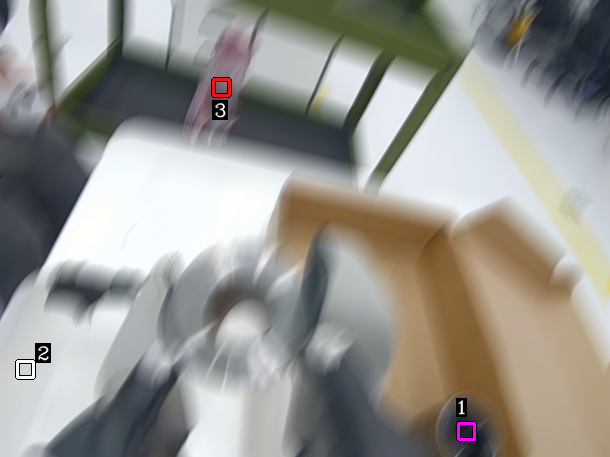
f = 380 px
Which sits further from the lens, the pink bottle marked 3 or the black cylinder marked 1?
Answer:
The pink bottle
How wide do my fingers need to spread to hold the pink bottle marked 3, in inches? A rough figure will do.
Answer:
4 in
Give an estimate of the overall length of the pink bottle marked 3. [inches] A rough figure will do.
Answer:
9 in
